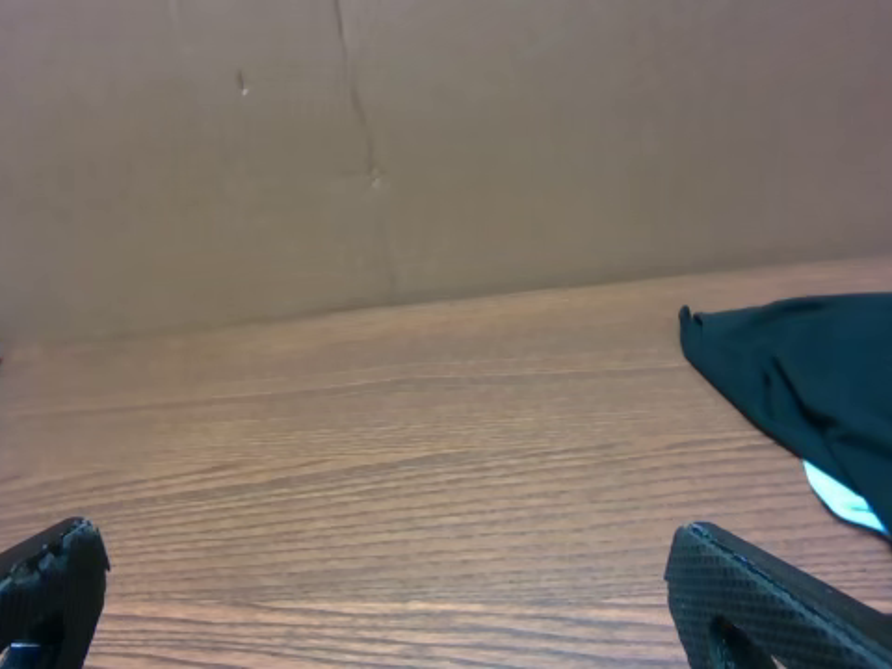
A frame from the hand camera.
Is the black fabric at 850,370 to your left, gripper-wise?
No

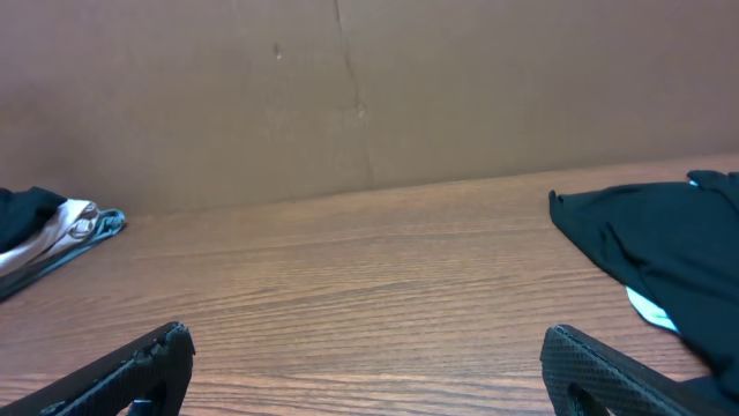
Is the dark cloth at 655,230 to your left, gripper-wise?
No

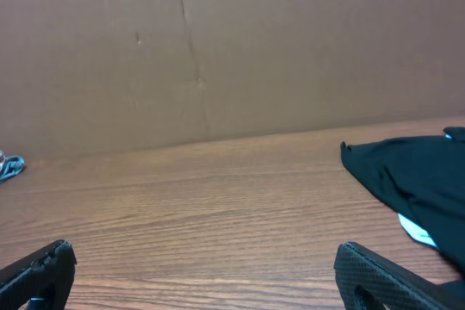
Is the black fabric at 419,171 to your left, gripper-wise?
No

